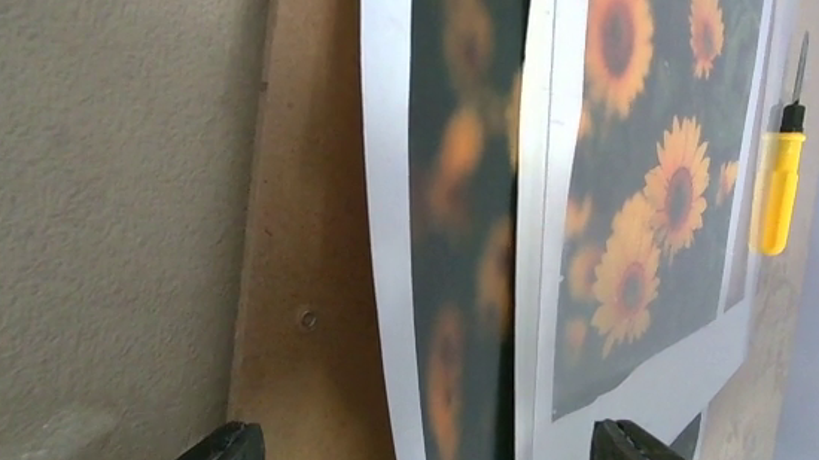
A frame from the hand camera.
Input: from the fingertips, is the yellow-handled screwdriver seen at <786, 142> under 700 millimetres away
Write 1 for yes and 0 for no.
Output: 1
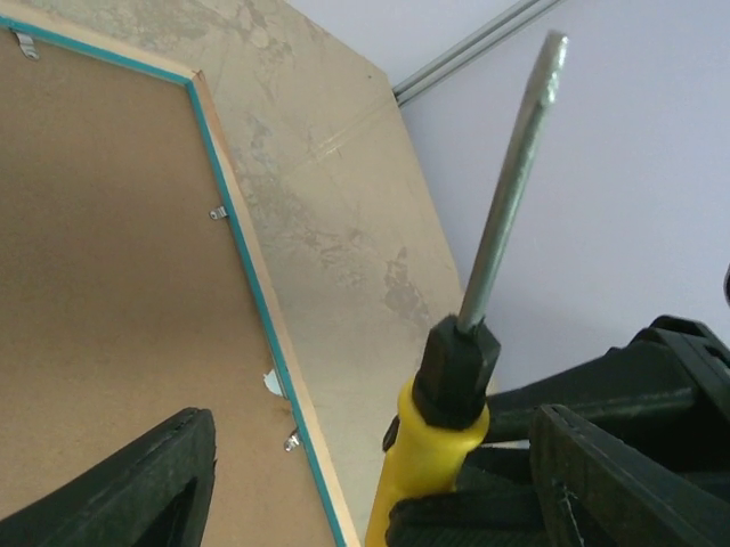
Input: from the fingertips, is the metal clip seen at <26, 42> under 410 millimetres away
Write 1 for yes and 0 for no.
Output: 1
